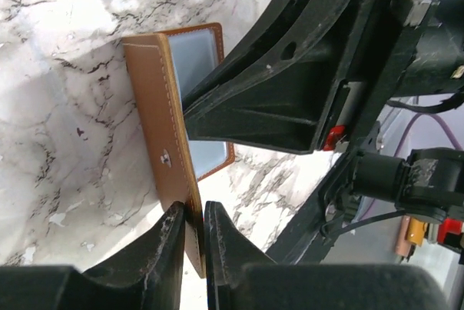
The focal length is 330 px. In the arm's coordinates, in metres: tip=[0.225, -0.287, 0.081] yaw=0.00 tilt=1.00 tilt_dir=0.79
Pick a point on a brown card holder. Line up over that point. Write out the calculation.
Brown card holder: pixel (157, 75)
Going straight down, the gripper lands at: (114, 180)
Error right in the image ≈ -0.010 m, ignoring height (the point only appears right of the landing spot because of the viewpoint)
Error up in the image ≈ 0.057 m
Image right, in the arm's axes = (cos(yaw), sin(yaw)) = (cos(0.00), sin(0.00)) = (1.000, 0.000)
Image up, in the arm's axes = (-sin(yaw), cos(yaw)) = (0.000, 1.000)
Move = error right · image right + error up · image up = -0.010 · (1.000, 0.000) + 0.057 · (0.000, 1.000) = (-0.010, 0.057) m
New position = tip + move = (0.225, -0.287) + (-0.010, 0.057) = (0.215, -0.230) m
Length of the move = √((-0.010)² + 0.057²) = 0.058 m
Already lined up (within 0.02 m)? 0.058 ≥ 0.02, so no
